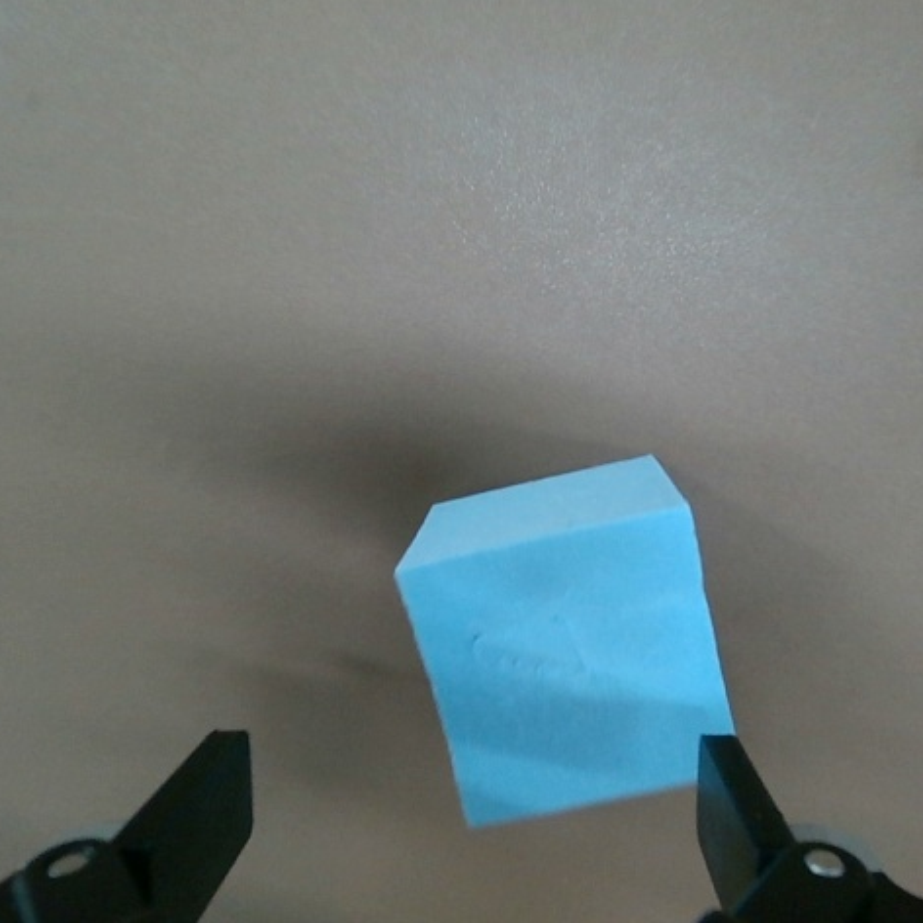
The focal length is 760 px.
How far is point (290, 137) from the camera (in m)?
0.189
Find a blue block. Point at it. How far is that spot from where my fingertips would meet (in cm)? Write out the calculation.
Where the fingertips would meet: pixel (476, 748), depth ≈ 16.4 cm
Blue block: pixel (550, 591), depth ≈ 15.1 cm
Ahead = object depth − fingertip depth = 15.1 − 16.4 = -1.3 cm
Right of the fingertips ≈ 1.6 cm
Down from the fingertips ≈ -3.7 cm
Distance = √(ahead² + right² + down²) = √((-1.3)² + 1.6² + (-3.7)²) = 4.2 cm
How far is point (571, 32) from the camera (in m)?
0.184
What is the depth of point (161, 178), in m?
0.191
